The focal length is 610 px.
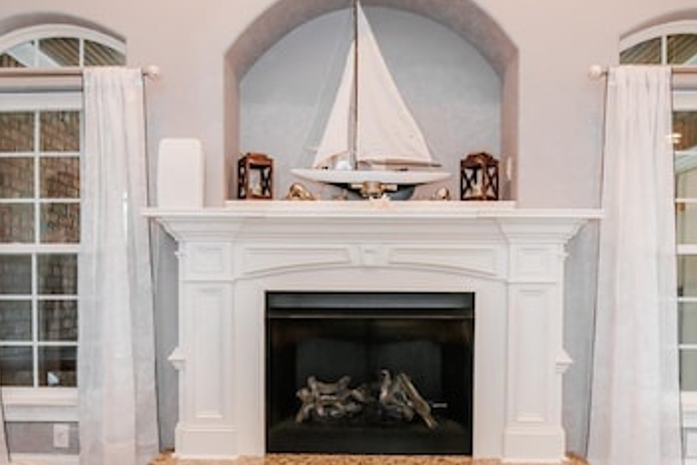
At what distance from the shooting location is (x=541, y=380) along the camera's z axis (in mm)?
2857

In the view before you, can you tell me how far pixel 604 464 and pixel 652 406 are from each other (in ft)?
1.21

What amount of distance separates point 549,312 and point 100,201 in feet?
7.49

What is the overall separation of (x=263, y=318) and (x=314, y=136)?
3.65 feet

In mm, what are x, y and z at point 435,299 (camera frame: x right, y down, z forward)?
(428, 336, 2963)

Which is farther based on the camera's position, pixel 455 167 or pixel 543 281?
pixel 455 167

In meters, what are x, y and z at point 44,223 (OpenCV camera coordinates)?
(-1.68, -0.04, 3.39)

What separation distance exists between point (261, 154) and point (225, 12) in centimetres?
72

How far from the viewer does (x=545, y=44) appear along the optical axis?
3213 millimetres

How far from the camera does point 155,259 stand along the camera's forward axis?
3161 mm

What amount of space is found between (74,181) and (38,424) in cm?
133

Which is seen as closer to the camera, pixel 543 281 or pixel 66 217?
pixel 543 281

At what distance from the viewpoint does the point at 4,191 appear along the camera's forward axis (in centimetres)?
341

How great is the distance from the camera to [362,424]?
9.78ft

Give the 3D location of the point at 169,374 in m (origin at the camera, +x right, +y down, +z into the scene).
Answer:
(-0.94, 0.76, 3.13)

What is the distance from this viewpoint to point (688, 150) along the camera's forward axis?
3.36 meters

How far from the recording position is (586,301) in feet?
10.2

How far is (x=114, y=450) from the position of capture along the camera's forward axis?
2.89 meters

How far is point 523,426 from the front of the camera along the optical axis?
2832mm

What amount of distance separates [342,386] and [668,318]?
167 centimetres

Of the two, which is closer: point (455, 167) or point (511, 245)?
point (511, 245)
